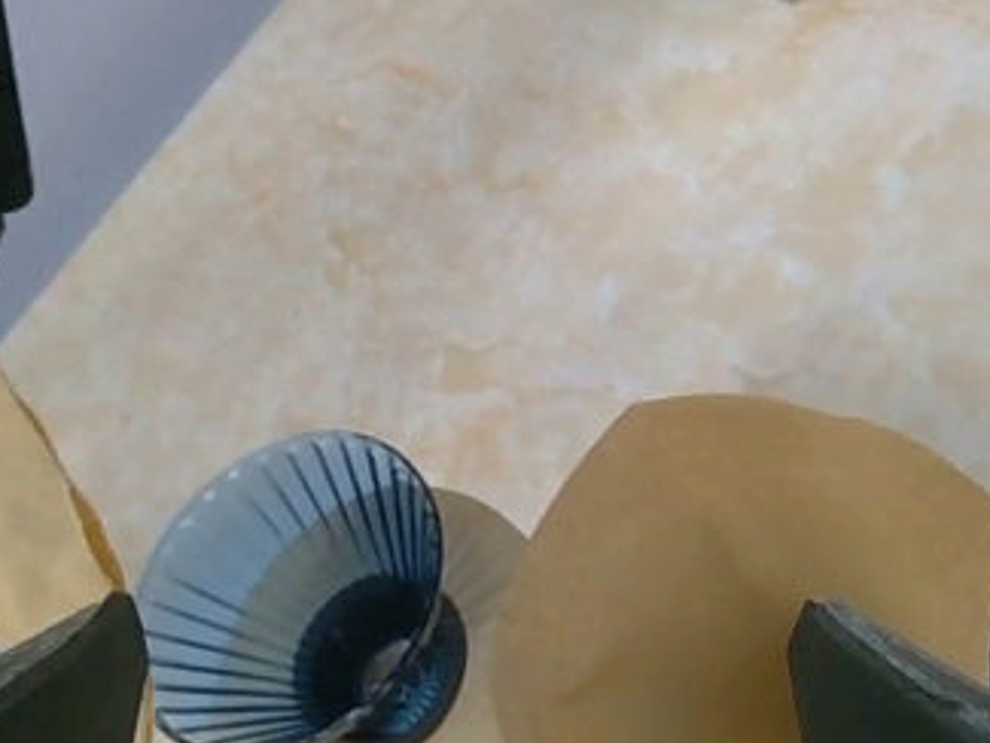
tool tip to the brown paper coffee filter at (717, 516) along axis	78 mm.
sideways offset of the brown paper coffee filter at (717, 516) from fingertips	52 mm to the right.
